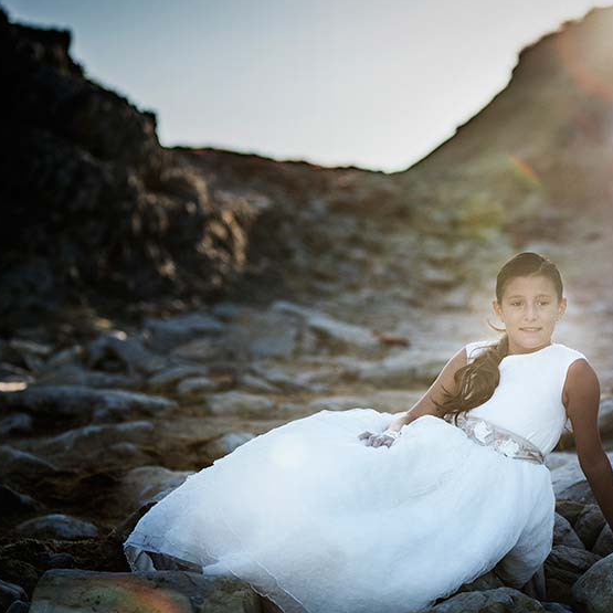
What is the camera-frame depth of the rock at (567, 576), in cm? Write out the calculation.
Edges: (583, 549), (547, 599)
Actual span across the view ~ 25.7 cm
Span in the image = sqrt((583 - 547)**2 + (599 - 549)**2) = 62 px
Focal length ~ 700 px
Depth = focal length * actual span / span in the image = 700 * 25.7 / 62 = 290.2 cm
